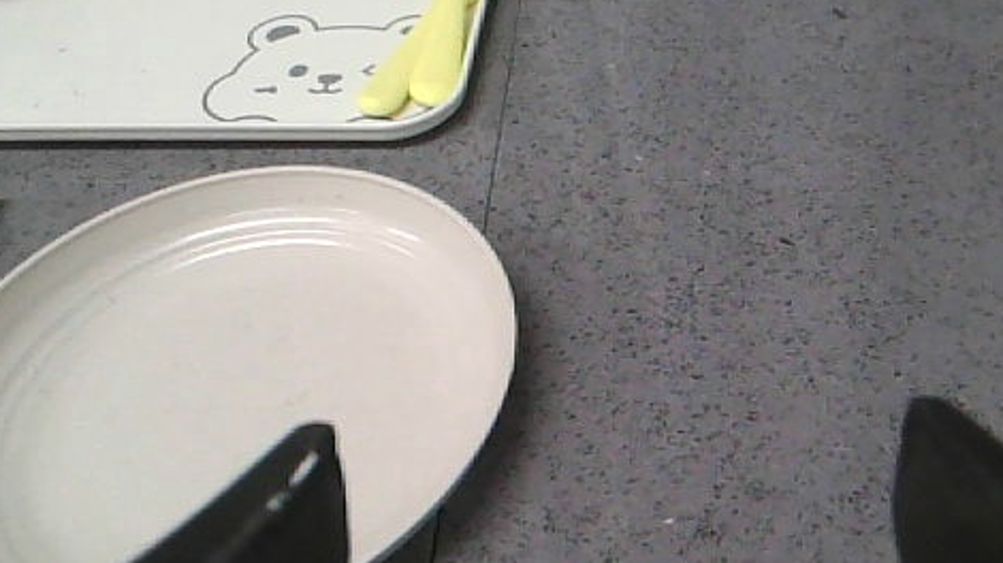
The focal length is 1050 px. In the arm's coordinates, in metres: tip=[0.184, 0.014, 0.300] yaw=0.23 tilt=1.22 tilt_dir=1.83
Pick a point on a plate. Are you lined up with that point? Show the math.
Plate: pixel (231, 310)
Spot straight below the gripper: below the image
Offset right in the image ≈ -0.166 m
Offset up in the image ≈ 0.209 m
Image right, in the arm's axes = (cos(yaw), sin(yaw)) = (cos(0.23), sin(0.23)) = (0.974, 0.228)
Image up, in the arm's axes = (-sin(yaw), cos(yaw)) = (-0.228, 0.974)
Move = offset right × image right + offset up × image up = -0.166 × (0.974, 0.228) + 0.209 × (-0.228, 0.974) = (-0.209, 0.166) m
New position = tip + move = (0.184, 0.014) + (-0.209, 0.166) = (-0.025, 0.180) m
Length of the move = √((-0.209)² + 0.166²) = 0.267 m
Lined up (within 0.02 m)? 0.267 ≥ 0.02, so no
